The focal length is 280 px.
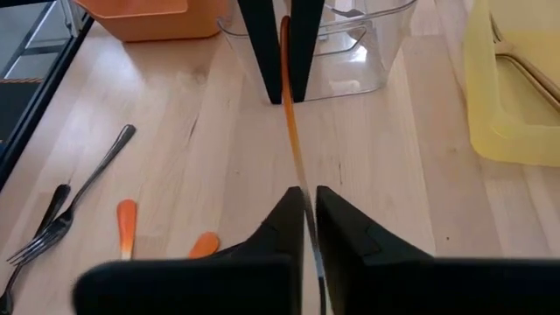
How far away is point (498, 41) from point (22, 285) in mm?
543

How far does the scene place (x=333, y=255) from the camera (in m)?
0.080

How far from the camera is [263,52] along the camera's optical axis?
0.096 m

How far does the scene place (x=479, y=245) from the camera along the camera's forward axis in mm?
223

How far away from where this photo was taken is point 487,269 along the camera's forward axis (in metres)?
0.034

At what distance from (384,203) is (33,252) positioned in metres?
0.344

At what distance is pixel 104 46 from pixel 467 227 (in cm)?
51.8

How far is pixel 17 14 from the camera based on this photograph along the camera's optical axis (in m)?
0.521

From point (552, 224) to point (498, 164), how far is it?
0.188 ft

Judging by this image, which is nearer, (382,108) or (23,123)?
(382,108)

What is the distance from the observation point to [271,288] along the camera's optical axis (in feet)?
0.114

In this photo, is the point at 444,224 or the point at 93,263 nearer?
the point at 444,224

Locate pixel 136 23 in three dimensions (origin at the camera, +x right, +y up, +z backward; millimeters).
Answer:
(-189, 178, -377)

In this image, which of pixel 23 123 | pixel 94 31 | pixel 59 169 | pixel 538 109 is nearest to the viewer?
pixel 538 109

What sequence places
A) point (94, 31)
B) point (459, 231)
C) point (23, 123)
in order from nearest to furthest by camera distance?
point (459, 231) → point (23, 123) → point (94, 31)

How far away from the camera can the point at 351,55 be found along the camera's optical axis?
25.1 cm

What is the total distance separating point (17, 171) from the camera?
0.342m

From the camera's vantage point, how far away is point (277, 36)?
0.093 metres

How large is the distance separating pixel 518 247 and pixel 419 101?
5.97 inches

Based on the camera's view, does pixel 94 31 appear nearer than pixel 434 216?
No

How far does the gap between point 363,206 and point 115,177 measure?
0.866ft

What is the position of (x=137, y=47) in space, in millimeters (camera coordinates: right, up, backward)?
(-206, 159, -414)

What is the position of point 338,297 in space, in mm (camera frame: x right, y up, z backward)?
(16, -39, -77)
